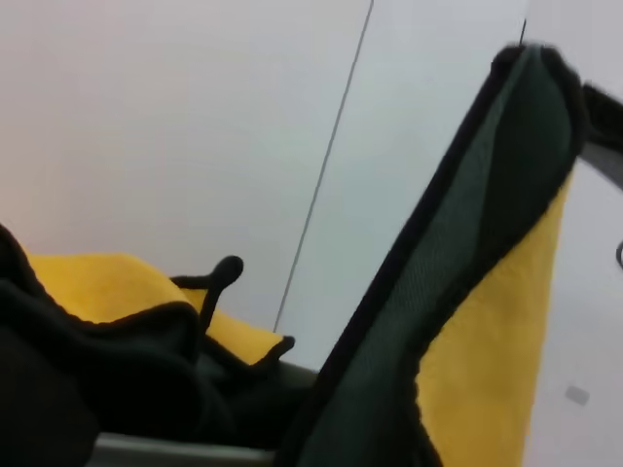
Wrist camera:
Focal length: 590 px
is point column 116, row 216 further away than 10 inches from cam yes
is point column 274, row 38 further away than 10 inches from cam yes
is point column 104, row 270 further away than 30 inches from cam no
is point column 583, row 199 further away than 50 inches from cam no
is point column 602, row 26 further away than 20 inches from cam yes
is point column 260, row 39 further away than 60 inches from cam no
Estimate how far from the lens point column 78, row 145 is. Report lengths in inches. 18.3 inches
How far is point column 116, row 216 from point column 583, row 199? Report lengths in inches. 28.2 inches
